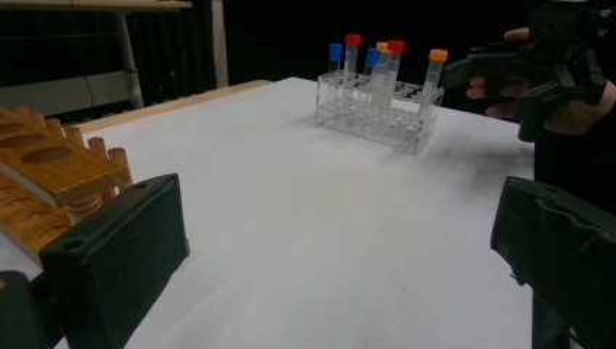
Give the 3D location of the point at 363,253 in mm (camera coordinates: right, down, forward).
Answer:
(43, 60, 240)

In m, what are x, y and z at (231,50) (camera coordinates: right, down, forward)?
(-0.375, -0.621, 1.570)

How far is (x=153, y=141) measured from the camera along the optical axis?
392mm

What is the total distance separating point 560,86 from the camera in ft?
0.936

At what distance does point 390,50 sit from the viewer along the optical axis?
39.8cm

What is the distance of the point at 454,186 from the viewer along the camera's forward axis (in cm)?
34.0

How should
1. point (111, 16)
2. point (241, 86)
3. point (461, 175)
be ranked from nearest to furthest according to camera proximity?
point (461, 175), point (241, 86), point (111, 16)

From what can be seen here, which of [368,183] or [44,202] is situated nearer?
[44,202]

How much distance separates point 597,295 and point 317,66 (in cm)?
131.3

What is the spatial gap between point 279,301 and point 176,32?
2491 millimetres

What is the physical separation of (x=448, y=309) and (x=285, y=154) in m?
0.243

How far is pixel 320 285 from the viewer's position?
210 millimetres

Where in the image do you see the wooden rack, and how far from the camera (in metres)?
(51,167), 0.158 metres

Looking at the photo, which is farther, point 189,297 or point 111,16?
point 111,16

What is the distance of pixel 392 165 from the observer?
0.378 metres

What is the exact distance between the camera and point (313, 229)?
0.862ft

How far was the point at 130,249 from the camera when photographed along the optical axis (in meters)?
0.063

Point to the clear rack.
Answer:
(378, 109)

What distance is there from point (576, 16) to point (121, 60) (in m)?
2.253
